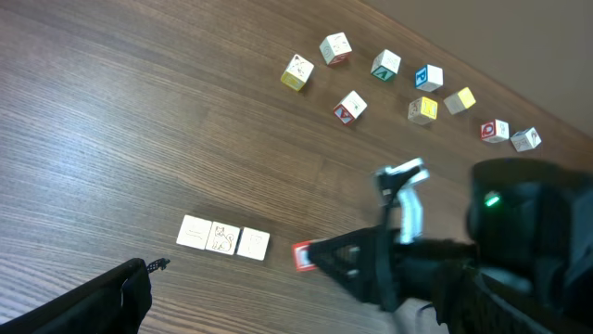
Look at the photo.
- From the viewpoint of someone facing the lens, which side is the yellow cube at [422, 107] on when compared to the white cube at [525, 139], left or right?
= right
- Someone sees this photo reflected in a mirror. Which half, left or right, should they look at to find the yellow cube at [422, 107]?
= left
